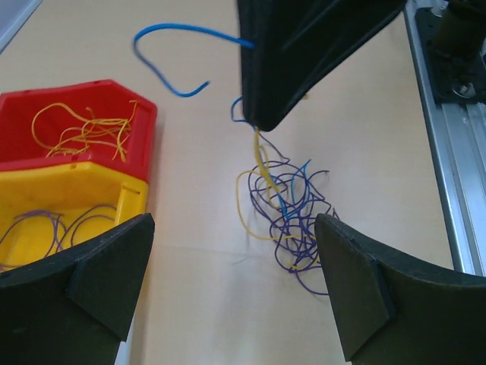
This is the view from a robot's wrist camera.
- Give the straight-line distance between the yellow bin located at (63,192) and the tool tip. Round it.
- 26 centimeters.
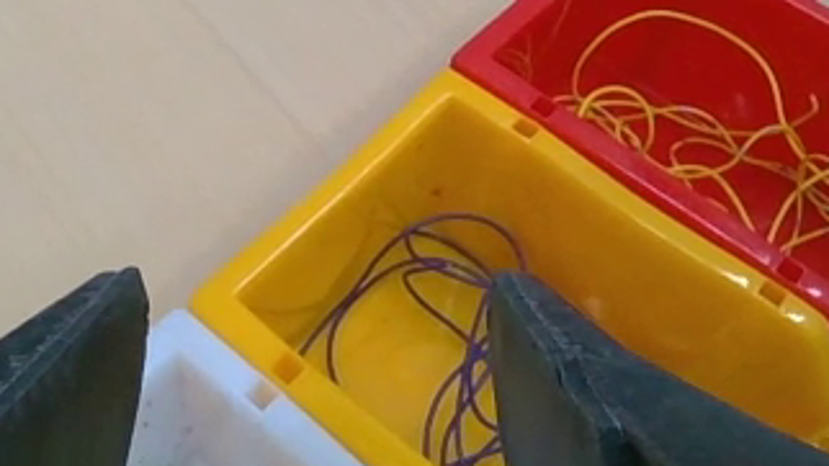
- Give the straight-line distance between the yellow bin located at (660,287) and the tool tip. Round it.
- 19 centimeters.
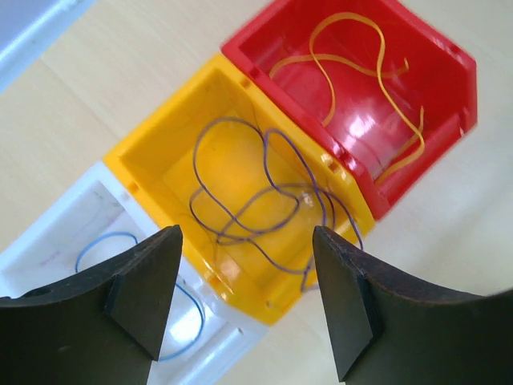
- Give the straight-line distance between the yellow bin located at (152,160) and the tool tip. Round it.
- 15 centimeters.
